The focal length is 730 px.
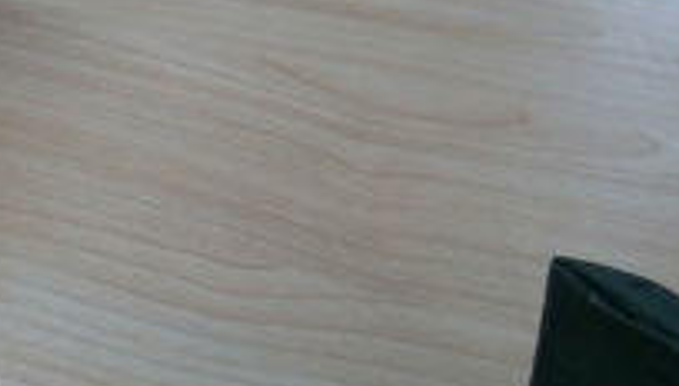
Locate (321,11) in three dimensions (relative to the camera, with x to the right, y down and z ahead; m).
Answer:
(-0.009, -0.074, 0.307)

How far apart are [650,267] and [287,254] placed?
10.6 centimetres

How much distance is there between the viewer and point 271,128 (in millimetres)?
253

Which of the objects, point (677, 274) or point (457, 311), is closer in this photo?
point (457, 311)

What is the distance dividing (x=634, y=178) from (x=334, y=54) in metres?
0.112

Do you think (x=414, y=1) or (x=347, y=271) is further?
(x=414, y=1)

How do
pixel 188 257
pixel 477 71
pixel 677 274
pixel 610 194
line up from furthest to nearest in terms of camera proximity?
pixel 477 71 → pixel 610 194 → pixel 677 274 → pixel 188 257

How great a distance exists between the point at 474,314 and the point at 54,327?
0.379 ft

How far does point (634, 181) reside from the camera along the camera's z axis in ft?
0.842

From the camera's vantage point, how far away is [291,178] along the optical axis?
0.237 meters

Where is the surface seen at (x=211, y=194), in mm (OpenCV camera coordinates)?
(-41, 1, 228)

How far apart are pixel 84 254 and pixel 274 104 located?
0.092m

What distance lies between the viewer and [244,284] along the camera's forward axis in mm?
204

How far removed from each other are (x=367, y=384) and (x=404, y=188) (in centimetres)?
7.4

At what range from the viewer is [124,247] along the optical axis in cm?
20.8

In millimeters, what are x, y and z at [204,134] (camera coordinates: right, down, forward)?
(-47, -20, 246)

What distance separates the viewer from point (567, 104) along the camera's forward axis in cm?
28.2

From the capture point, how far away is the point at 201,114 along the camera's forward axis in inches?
9.98

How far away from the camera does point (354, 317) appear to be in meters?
0.202

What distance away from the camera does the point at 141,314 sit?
0.631 feet

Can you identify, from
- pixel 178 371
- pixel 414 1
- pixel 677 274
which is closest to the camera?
pixel 178 371

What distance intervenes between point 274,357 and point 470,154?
106 millimetres

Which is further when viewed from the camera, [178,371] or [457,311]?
[457,311]
